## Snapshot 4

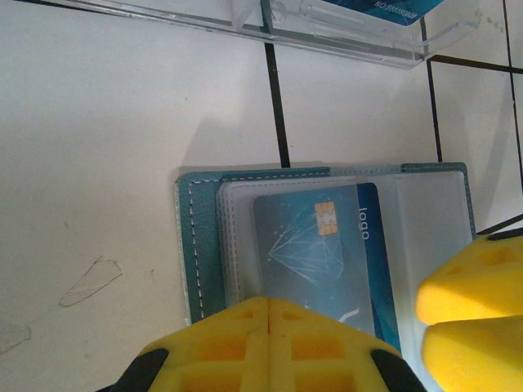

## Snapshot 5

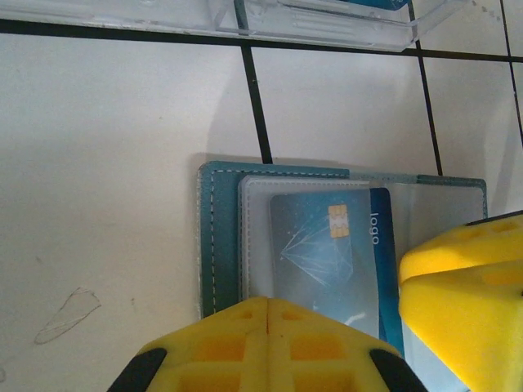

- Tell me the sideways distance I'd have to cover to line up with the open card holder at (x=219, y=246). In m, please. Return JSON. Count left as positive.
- {"left_m": 0.013}
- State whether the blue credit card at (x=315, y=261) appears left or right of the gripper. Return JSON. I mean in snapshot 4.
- {"answer": "right"}
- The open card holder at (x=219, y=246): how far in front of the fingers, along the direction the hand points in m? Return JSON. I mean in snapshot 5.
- {"answer_m": 0.008}
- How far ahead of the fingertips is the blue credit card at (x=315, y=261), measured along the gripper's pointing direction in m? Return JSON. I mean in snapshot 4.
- {"answer_m": 0.018}
